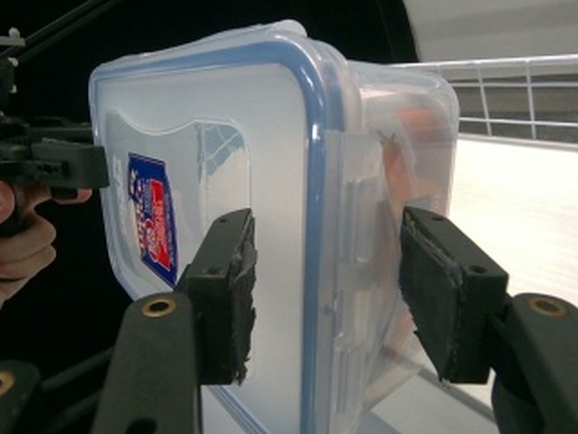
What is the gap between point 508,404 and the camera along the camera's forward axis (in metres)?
0.07

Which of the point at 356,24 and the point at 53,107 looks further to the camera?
the point at 356,24

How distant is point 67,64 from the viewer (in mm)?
993

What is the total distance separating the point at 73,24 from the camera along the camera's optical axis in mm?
973

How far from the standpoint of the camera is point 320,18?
1.44 m

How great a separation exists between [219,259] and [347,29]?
5.401 ft

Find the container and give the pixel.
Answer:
[210,116]

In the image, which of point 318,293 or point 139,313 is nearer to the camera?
point 139,313

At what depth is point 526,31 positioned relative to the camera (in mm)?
1439

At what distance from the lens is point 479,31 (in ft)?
5.05

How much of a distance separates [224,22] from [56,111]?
565mm

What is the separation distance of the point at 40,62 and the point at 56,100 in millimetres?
92

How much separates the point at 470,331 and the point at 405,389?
31.0cm

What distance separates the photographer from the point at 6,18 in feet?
3.03

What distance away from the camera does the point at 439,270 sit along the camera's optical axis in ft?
0.25

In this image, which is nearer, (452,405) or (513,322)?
(513,322)

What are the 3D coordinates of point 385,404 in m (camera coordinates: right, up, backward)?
(0.085, -0.164, -0.343)

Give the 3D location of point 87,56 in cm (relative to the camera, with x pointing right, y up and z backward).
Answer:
(-52.2, 41.5, -101.8)
